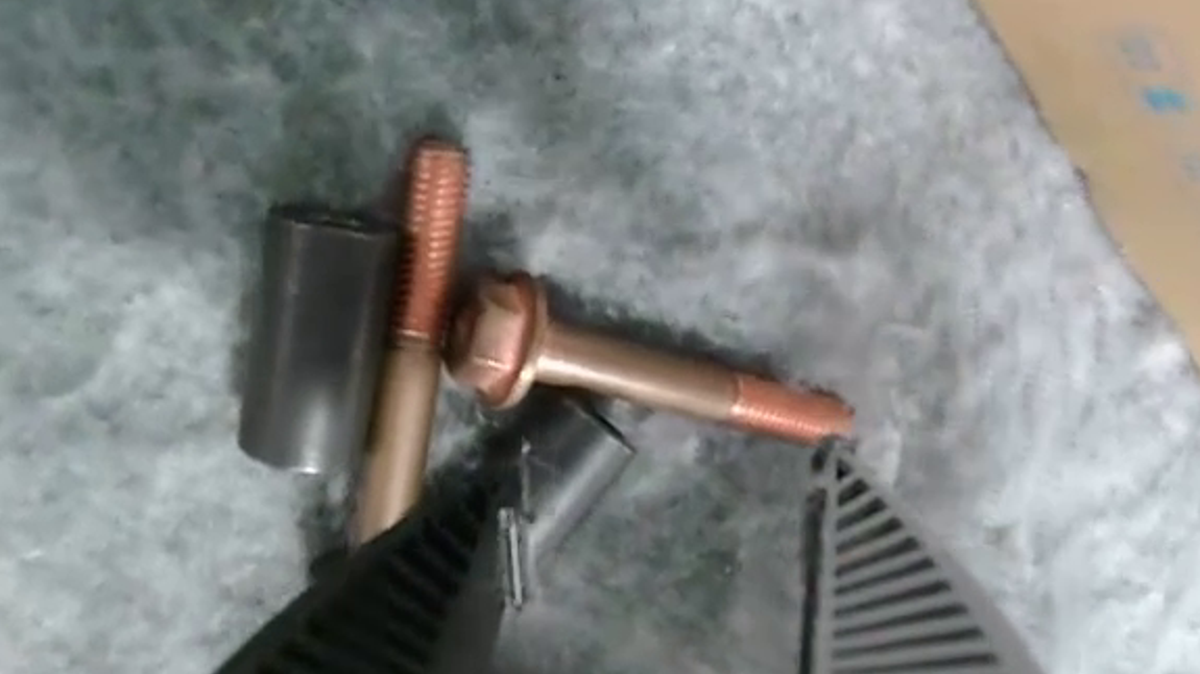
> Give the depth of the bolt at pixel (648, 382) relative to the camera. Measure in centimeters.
I'd say 14.8 centimeters.
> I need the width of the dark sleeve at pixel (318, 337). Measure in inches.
0.7 inches, roughly.
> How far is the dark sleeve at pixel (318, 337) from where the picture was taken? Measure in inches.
Around 5.0 inches.
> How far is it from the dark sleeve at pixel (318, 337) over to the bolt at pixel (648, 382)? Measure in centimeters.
Best guess: 5.2 centimeters.
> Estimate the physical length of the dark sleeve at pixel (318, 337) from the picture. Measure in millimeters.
Approximately 36 millimeters.
